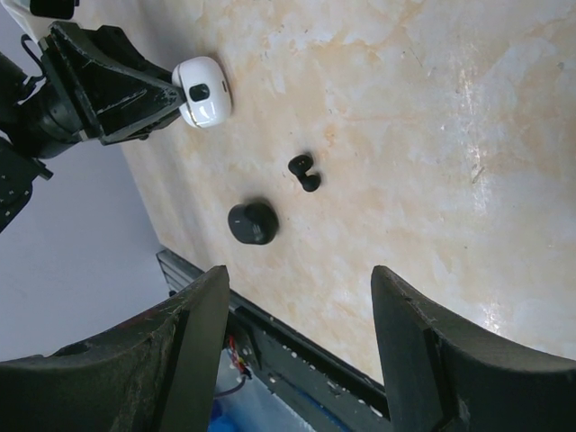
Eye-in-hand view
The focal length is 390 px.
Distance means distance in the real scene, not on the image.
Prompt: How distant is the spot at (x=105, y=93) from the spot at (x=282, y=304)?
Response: Around 26cm, point to point.

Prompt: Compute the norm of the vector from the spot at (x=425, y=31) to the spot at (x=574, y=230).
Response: Best guess: 10cm.

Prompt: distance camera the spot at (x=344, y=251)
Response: Looks like 28cm.

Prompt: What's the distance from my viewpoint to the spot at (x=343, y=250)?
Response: Close to 28cm.

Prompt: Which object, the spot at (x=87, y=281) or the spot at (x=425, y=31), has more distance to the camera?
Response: The spot at (x=87, y=281) is the more distant one.

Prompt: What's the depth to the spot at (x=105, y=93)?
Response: 34cm from the camera.

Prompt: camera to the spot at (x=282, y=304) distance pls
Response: Maybe 41cm.

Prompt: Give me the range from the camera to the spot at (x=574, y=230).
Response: It's about 15cm away.

